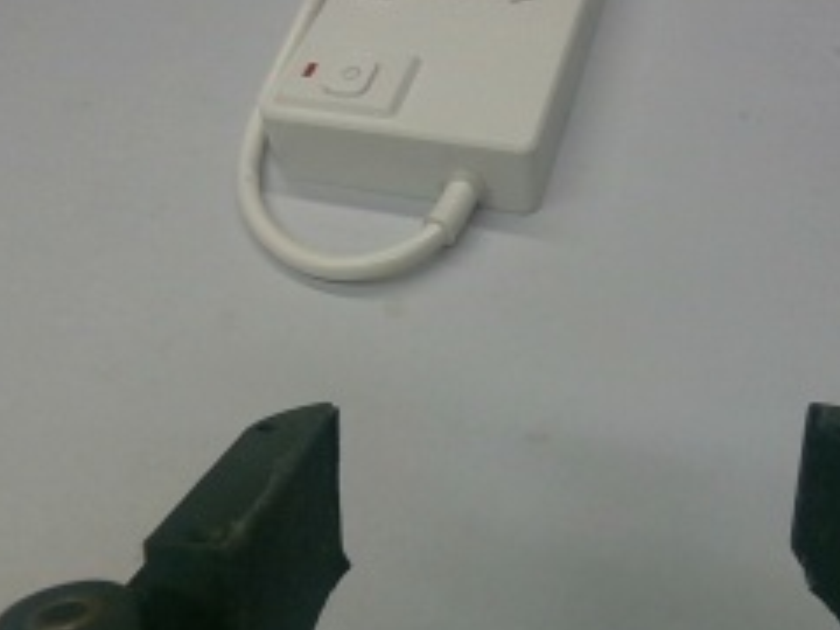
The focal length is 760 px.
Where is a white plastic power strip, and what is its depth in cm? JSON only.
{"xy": [421, 85], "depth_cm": 22.9}
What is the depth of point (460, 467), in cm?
19.1
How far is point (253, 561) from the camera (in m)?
0.071
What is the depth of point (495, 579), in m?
0.176
